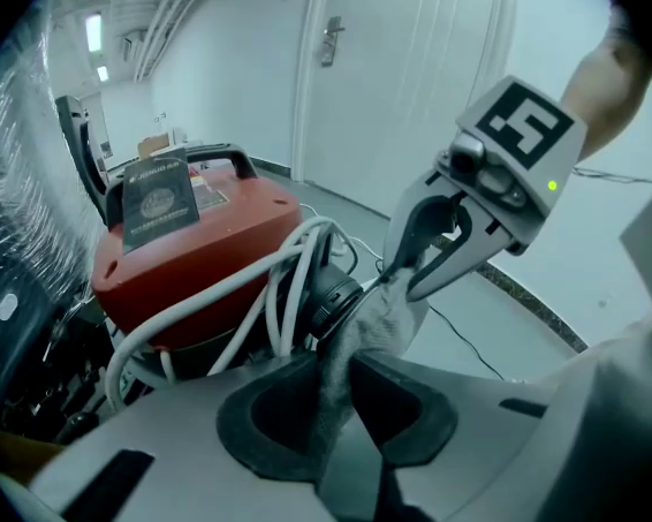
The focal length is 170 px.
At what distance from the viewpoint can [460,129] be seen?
0.09 metres

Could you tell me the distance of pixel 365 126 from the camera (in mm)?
834

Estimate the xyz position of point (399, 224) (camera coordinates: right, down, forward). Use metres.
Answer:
(0.065, -0.033, 0.147)

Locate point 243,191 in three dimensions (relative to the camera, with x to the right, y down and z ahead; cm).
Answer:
(-6.9, -5.9, 13.4)

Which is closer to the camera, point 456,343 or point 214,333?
point 214,333

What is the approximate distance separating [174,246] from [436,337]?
70.4cm

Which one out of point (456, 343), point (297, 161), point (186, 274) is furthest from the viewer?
point (297, 161)

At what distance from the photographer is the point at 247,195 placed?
13.0 cm

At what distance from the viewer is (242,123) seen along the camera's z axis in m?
1.35

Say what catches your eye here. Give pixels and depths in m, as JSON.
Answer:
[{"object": "black round port", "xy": [332, 303], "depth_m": 0.119}]

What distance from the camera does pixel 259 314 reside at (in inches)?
4.32

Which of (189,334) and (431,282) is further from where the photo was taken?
(431,282)

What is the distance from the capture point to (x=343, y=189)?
115.1 cm

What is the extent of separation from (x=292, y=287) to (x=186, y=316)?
65 millimetres

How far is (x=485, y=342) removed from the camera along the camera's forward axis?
0.50 metres

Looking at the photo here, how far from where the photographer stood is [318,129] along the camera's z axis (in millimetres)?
1003

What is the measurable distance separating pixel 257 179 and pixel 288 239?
0.303 feet

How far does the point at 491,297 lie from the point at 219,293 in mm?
1108
